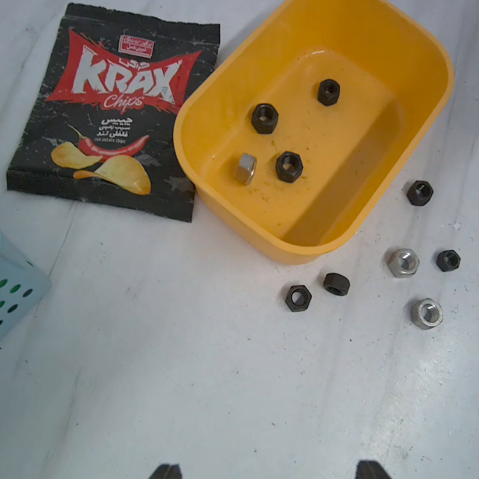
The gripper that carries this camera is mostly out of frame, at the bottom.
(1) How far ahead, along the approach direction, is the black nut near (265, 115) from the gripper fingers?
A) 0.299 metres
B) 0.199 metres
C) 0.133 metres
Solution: A
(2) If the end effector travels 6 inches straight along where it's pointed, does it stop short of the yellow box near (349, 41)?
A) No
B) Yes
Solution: B
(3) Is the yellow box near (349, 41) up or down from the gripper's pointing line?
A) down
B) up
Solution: B
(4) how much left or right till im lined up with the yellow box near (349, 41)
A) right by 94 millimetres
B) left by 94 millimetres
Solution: A
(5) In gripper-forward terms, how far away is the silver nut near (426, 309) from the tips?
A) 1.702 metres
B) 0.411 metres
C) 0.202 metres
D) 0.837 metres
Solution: C
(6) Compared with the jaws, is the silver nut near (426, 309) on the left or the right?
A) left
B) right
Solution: B
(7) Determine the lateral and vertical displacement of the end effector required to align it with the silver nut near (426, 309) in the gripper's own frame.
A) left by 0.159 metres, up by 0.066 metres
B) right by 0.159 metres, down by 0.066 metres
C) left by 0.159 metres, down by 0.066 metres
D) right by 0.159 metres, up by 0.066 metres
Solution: B
